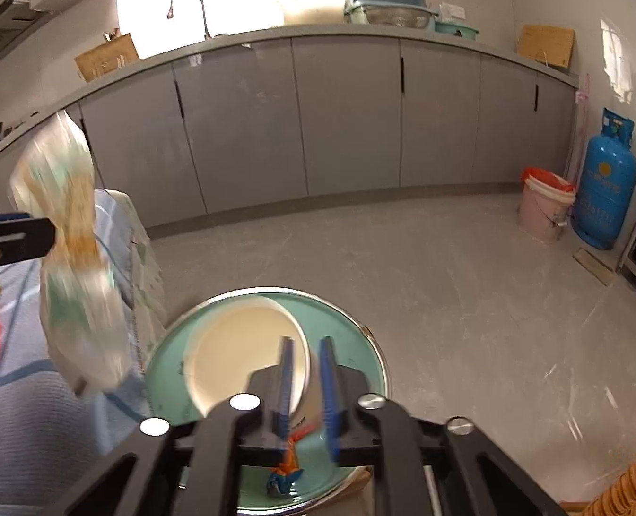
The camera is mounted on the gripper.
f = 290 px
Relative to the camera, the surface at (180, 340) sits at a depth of 27 cm.
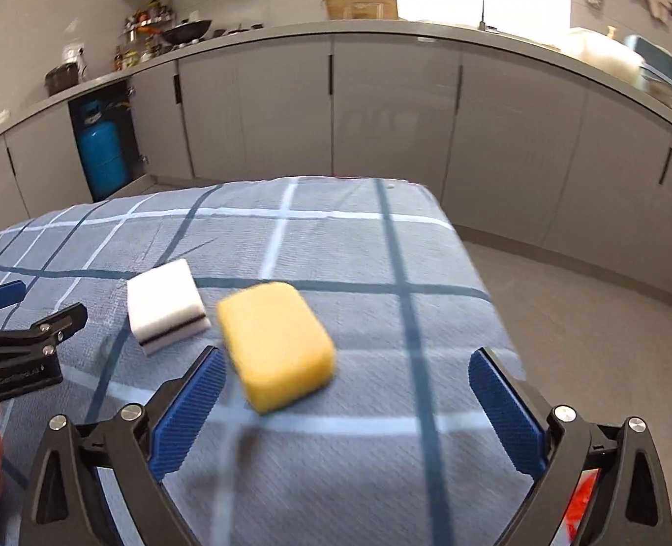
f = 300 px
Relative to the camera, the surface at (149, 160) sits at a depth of 151 cm.
